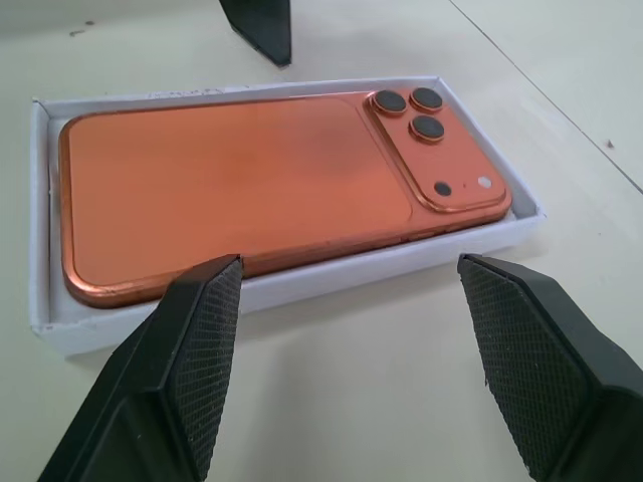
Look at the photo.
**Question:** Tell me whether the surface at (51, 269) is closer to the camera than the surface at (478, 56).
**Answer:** Yes

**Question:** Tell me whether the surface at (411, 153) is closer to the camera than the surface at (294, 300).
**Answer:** No

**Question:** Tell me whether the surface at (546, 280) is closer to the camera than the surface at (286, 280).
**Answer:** Yes

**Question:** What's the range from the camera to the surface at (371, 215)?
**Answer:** 14.2 cm

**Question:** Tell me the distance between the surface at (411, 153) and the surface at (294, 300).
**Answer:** 7.8 cm

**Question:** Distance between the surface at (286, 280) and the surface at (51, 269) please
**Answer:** 7.0 cm

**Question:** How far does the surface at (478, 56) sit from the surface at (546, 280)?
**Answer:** 23.8 cm

